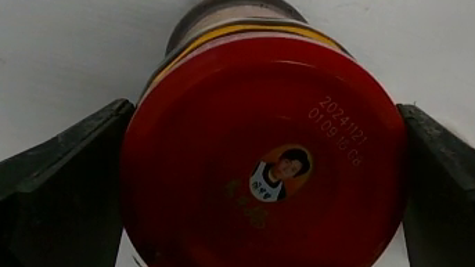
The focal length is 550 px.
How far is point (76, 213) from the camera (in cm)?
10.5
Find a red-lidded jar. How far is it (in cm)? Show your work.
Location: (263, 172)
Edges: (139, 103), (393, 230)
Size in pixels = sqrt((393 - 139)^2 + (230 - 103)^2) = 284 px
True size ≈ 6.4 cm
Distance from the camera = focal length * true size / size in pixels = 550 * 6.4 / 284 = 12.4 cm
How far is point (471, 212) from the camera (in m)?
0.085
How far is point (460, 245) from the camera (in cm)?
9.0
